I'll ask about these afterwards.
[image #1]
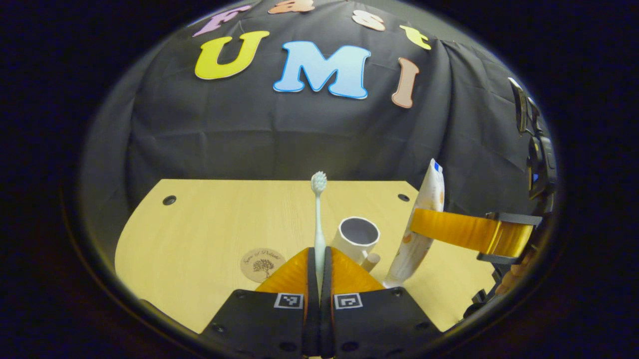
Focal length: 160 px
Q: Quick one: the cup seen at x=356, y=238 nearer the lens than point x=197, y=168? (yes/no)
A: Yes.
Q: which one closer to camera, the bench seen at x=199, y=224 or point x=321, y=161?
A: The bench seen at x=199, y=224.
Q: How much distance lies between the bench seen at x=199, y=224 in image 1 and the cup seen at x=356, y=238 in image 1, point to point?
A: 42.2 cm.
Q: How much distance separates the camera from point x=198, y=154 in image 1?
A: 61.4 cm.
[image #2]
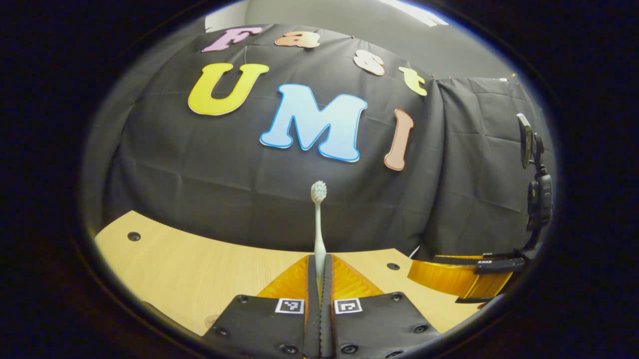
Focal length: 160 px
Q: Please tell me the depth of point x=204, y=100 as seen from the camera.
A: 47.5 cm.
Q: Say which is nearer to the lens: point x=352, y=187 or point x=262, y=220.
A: Point x=262, y=220.
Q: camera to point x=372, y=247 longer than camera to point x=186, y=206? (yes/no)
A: Yes.
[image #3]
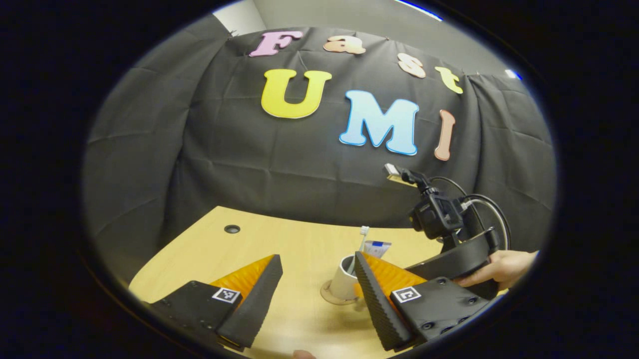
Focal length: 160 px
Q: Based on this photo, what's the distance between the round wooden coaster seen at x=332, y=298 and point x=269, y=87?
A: 104.0 cm.
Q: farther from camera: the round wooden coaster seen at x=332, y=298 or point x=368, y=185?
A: Point x=368, y=185.
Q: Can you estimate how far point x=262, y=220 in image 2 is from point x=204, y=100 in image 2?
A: 66.5 cm.
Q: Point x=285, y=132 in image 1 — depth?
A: 67.3 cm.
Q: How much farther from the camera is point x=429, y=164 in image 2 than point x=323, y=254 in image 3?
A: 25.7 cm.
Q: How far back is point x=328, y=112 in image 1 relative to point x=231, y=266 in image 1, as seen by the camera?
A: 39.9 cm.
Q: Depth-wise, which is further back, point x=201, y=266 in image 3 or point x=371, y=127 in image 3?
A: Point x=371, y=127 in image 3.
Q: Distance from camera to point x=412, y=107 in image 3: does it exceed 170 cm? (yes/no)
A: No.
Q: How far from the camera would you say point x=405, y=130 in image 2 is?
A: 74.8 cm.
